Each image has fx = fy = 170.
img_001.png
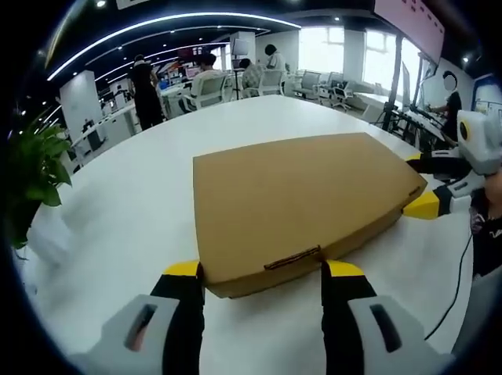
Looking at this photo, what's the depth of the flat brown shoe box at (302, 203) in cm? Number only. 13.2
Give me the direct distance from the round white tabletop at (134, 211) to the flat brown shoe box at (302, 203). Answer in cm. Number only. 29.9
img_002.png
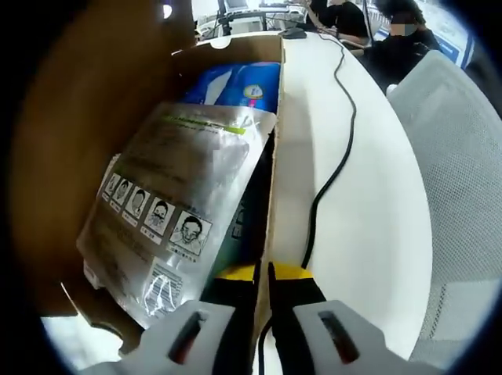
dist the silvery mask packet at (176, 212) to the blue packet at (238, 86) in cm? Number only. 11.4
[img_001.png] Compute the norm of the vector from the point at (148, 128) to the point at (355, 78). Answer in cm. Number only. 469.0
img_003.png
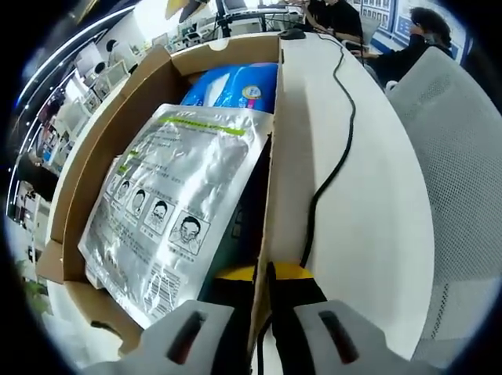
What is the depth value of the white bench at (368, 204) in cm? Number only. 12.8
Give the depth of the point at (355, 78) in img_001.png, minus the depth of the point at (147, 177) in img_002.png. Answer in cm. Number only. 291.5
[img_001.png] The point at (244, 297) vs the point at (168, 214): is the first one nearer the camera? yes
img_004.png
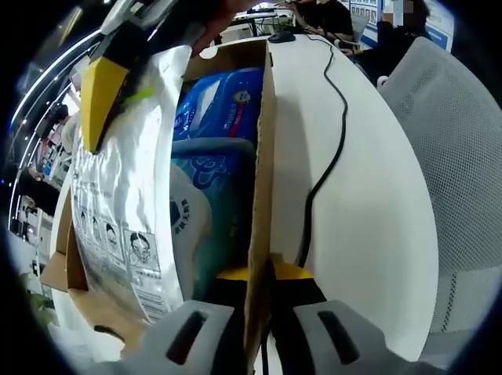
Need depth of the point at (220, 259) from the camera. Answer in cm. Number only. 8.7
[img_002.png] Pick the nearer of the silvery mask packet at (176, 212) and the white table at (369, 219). silvery mask packet
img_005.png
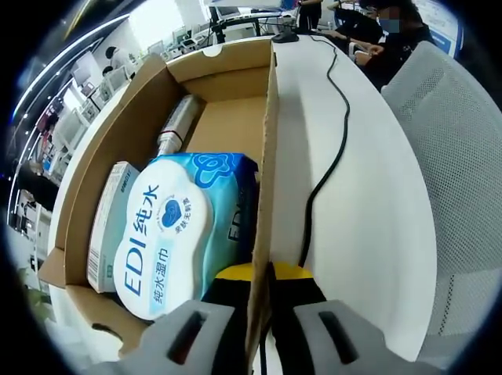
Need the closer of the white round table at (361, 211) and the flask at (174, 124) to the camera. white round table
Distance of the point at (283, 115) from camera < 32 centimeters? yes
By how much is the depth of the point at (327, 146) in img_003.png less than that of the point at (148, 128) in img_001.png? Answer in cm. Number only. 174.6
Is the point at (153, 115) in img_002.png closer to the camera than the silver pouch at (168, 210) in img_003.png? no
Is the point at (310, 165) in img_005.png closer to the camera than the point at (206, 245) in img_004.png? no
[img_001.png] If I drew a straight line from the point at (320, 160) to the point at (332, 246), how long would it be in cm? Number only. 10.2
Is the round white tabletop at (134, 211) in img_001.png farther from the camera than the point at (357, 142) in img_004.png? yes
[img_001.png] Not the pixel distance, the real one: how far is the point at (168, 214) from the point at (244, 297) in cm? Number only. 17.9
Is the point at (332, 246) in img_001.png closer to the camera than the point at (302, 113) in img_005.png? yes
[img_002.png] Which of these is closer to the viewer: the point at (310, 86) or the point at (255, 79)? point at (255, 79)
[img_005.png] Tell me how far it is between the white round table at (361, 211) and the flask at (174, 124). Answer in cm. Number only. 22.0
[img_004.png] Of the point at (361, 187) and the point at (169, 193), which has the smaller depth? point at (169, 193)
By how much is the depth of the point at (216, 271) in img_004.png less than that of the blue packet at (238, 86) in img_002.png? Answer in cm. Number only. 4.0
